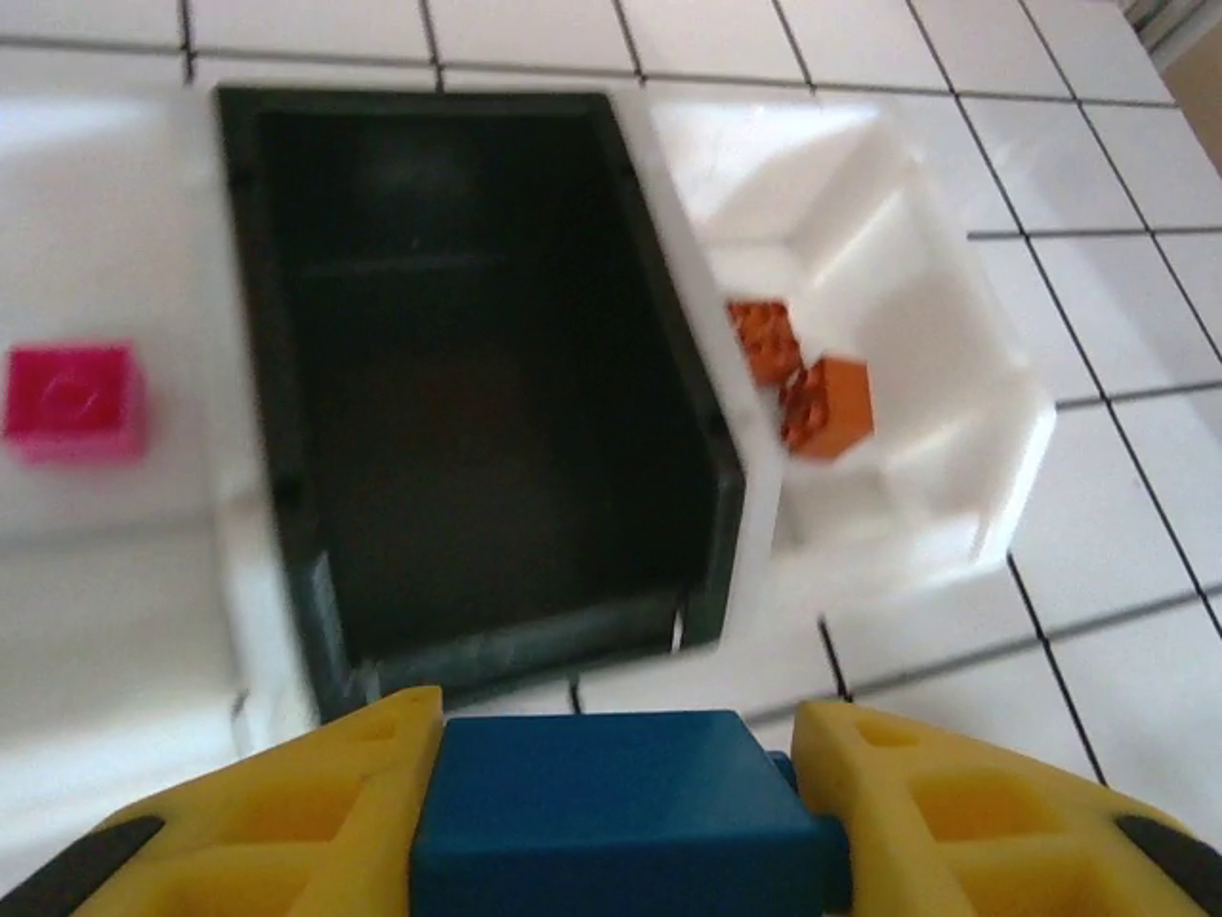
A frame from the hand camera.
Find the true width of the black tray. Give it in metres. Round it. Format: JSON
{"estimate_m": 0.12}

For the pink lego and the black tray, whose distance to the camera is larger? Format: JSON
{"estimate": "black tray"}

How much does the black tray measure along its longest side? Give it in metres. Round it. Format: JSON
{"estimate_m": 0.18}

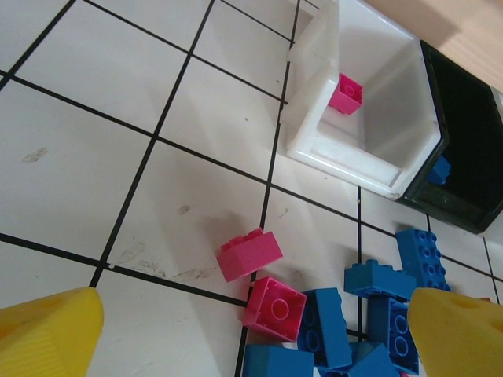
Find the true width of the pink lego at (x=275, y=308). Give it in metres. Round it. Format: JSON
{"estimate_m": 0.04}

For the blue brick at (x=367, y=279) and the magenta brick at (x=348, y=94), whose distance to the camera is larger? Format: JSON
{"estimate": "magenta brick"}

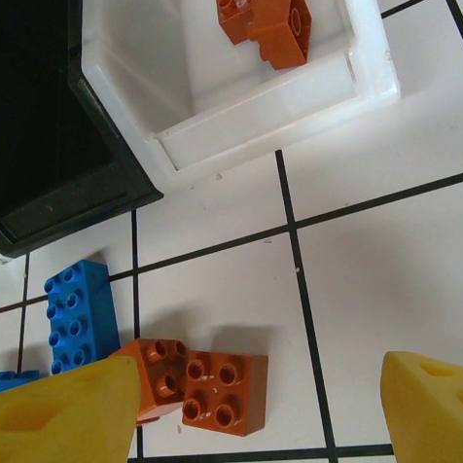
Find the true width of the orange-brown brick at (x=227, y=384). Give it in metres. Round it. Format: JSON
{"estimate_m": 0.04}

For the orange-brown brick at (x=227, y=384) and the blue lego at (x=80, y=311), whose distance to the camera is larger? Format: JSON
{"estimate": "blue lego"}

